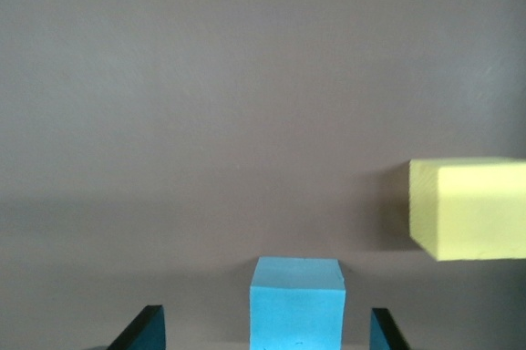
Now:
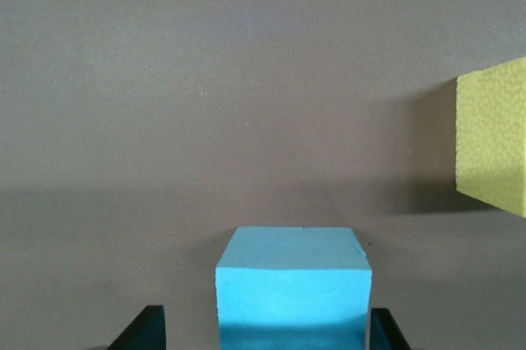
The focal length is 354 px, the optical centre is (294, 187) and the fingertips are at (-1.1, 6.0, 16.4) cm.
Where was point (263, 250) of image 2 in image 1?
[278, 274]
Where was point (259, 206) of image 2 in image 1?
[274, 242]
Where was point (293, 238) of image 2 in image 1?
[297, 266]
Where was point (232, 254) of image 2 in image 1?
[259, 277]
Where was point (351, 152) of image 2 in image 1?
[338, 208]
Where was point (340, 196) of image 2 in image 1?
[330, 237]
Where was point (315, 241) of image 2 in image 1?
[312, 269]
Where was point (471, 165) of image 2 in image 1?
[416, 221]
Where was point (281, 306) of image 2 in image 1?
[290, 311]
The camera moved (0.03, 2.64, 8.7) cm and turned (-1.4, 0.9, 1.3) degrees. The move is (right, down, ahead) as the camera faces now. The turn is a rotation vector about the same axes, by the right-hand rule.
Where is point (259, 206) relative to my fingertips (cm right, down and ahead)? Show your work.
Match in image 1: (274, 242)
Lens distortion: small
Without the rotation = (274, 242) rotated by (1.4, -0.9, -1.3) degrees = (270, 234)
Shift in y = 234 - 206 = 28 px
Pixels from centre = 234 - 187 = 47 px
Depth = (focal length * move down - pixels from centre * move ahead) / shift = (354 * 2.64 - 47 * 8.7) / 28 = (934.56 - 408.9) / 28 = 525.66 / 28 = 18.8 cm
Right of the camera = (x - centre x) * depth / focal length = (259 - 294) * 18.8 / 354 = -1.9 cm
Down from the camera = (y - centre y) * depth / focal length = (206 - 187) * 18.8 / 354 = 1.0 cm
From the fingertips = (right, down, depth) - fingertips = (-1.9, 1.0, 18.8) - (-1.1, 6.0, 16.4) = (-0.8, -5.0, 2.4) cm
Would closing now pinch that exact spot? no
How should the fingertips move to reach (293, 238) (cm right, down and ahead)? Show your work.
Match in image 1: (297, 266)
Lens distortion: small
Without the rotation = (297, 266) rotated by (1.4, -0.9, -1.3) degrees = (293, 257)
Shift in y = 257 - 238 = 19 px
Pixels from centre = 257 - 187 = 70 px
Depth = (focal length * move down - pixels from centre * move ahead) / shift = (354 * 2.64 - 70 * 8.7) / 19 = (934.56 - 609) / 19 = 325.56 / 19 = 17.1 cm
Right of the camera = (x - centre x) * depth / focal length = (293 - 294) * 17.1 / 354 = 0.0 cm
Down from the camera = (y - centre y) * depth / focal length = (238 - 187) * 17.1 / 354 = 2.5 cm
From the fingertips = (right, down, depth) - fingertips = (0.0, 2.5, 17.1) - (-1.1, 6.0, 16.4) = (1.1, -3.5, 0.7) cm
Would closing now pinch that exact spot? no
